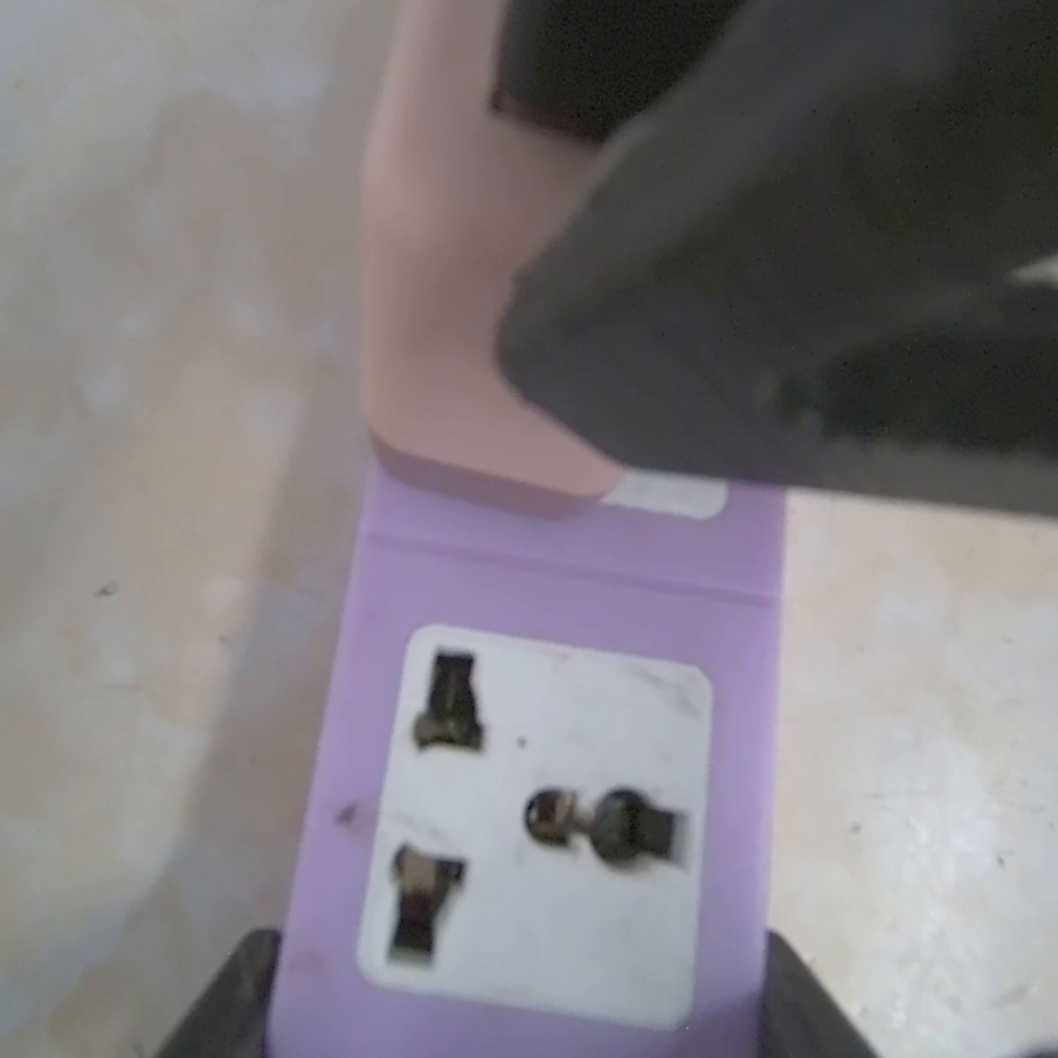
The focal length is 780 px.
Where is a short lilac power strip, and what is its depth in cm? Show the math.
Position in the image: (519, 982)
Endpoints: (308, 814), (771, 832)
Span in the image = sqrt((771 - 308)**2 + (832 - 814)**2) = 463 px
Actual span ~ 4.4 cm
Distance from the camera = focal length * actual span / span in the image = 780 * 4.4 / 463 = 7.4 cm
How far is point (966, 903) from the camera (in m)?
0.104
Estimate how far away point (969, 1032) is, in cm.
10.0
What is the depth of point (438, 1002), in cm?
7.0
